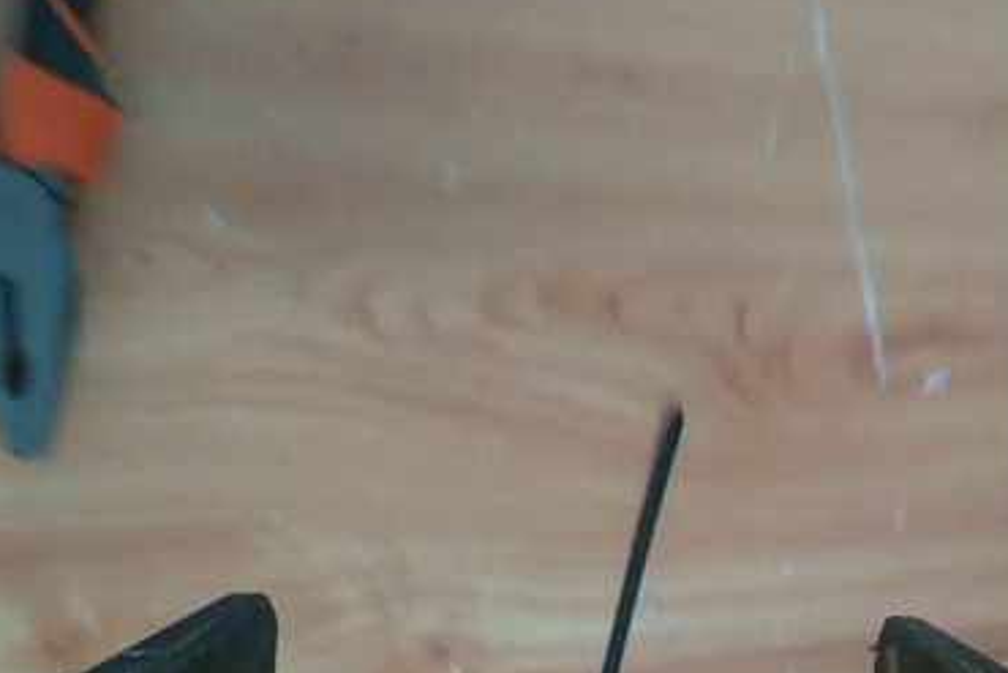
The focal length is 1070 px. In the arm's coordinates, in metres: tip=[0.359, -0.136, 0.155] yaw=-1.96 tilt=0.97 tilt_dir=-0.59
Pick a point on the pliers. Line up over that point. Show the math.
Pliers: at (4, 189)
Spot straight below the gripper: (423, 598)
Gap right in the picture: about -0.104 m
Gap up in the picture: about 0.093 m
Picture right, in the arm's axes = (cos(yaw), sin(yaw)) = (cos(-1.96), sin(-1.96)) = (-0.379, -0.925)
Picture up, in the arm's axes = (-sin(yaw), cos(yaw)) = (0.925, -0.379)
Move = gap right * picture right + gap up * picture up = -0.104 * (-0.379, -0.925) + 0.093 * (0.925, -0.379) = (0.125, 0.061) m
Target = tip + move = (0.359, -0.136) + (0.125, 0.061) = (0.484, -0.075) m
Distance to move = sqrt(0.125^2 + 0.061^2) = 0.139 m
Lined up already (within 0.02 m)? 0.139 >= 0.02, so no
